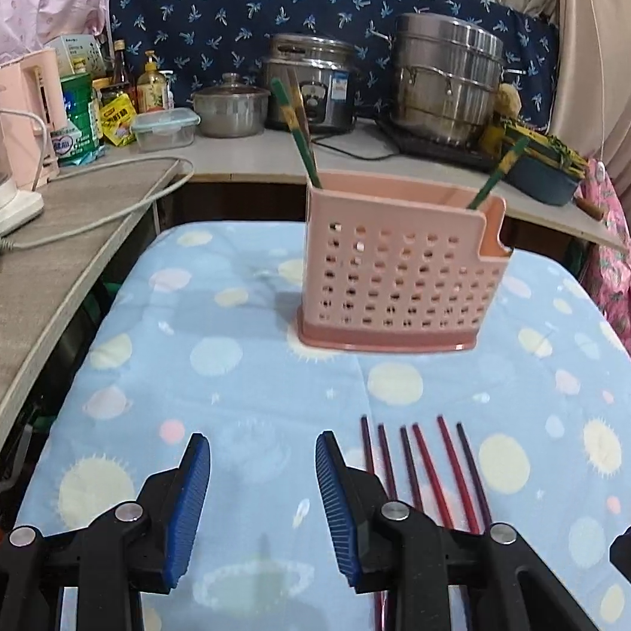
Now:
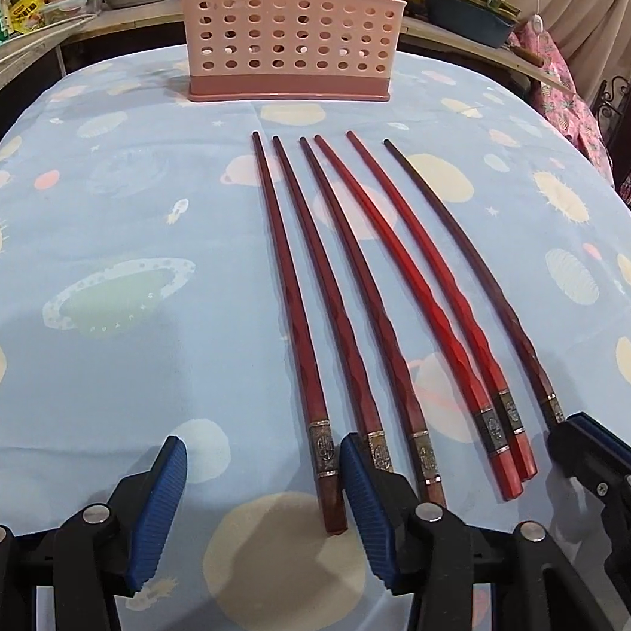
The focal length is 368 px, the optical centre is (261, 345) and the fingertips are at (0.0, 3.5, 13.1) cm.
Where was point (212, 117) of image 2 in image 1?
[324, 381]
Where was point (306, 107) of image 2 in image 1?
[406, 374]
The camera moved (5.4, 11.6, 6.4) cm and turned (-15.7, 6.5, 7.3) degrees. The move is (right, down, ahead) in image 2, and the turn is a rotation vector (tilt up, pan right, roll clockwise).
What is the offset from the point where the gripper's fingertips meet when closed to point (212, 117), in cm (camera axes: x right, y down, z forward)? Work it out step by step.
Match in image 1: (324, 381)
Lens distortion: too large to triangulate
Depth ≈ 24.2 cm
Right of the camera ≈ -3.8 cm
Down from the camera ≈ -17.5 cm
Offset = (right, down, depth) - fingertips = (-3.8, -17.5, 24.2) - (0.0, 3.5, 13.1) = (-3.8, -21.0, 11.1) cm
Is that point where the fingertips would close? no
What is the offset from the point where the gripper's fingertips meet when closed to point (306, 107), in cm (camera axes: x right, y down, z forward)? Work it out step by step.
Match in image 1: (406, 374)
Lens distortion: too large to triangulate
Depth ≈ 25.1 cm
Right of the camera ≈ 3.6 cm
Down from the camera ≈ -19.1 cm
Offset = (right, down, depth) - fingertips = (3.6, -19.1, 25.1) - (0.0, 3.5, 13.1) = (3.6, -22.6, 12.0) cm
Is that point where the fingertips would close? no
